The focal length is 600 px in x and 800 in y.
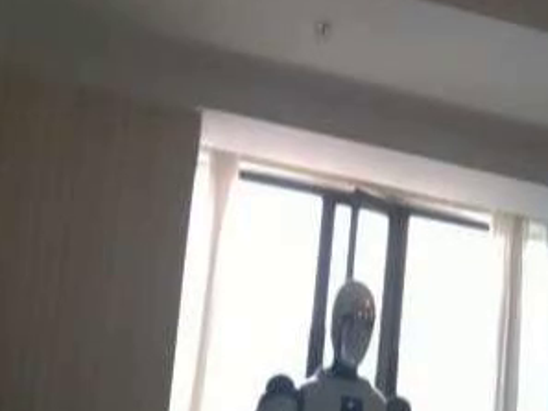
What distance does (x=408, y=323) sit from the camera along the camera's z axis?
488.4cm

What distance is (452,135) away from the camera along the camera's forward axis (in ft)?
12.428

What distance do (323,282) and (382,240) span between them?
0.574m

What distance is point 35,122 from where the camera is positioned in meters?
3.493

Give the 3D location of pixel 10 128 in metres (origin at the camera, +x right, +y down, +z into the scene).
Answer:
(-1.509, -0.328, 3.453)

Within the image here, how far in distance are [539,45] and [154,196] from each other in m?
2.148

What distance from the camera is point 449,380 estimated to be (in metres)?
4.826

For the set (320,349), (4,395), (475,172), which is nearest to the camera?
(4,395)

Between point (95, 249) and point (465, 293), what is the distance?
10.056 ft

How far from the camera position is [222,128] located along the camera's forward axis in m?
3.925

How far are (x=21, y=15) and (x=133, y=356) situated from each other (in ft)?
5.074

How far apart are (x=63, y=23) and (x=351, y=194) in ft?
7.987

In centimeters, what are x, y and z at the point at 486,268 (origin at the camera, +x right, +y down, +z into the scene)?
(176.8, 39.8, 502.5)

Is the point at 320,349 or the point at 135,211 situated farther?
the point at 320,349

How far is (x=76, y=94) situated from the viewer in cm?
357.5

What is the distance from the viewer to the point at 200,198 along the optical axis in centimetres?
459.5

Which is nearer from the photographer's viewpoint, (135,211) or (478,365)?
(135,211)

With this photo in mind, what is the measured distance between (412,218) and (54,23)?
118.77 inches

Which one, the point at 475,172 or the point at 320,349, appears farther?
the point at 320,349

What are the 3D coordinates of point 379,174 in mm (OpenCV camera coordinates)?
(724, -154, 4195)

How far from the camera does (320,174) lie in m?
4.925

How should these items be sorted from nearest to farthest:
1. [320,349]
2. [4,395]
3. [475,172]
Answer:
[4,395] < [475,172] < [320,349]

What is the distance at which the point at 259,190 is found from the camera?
4.852 m
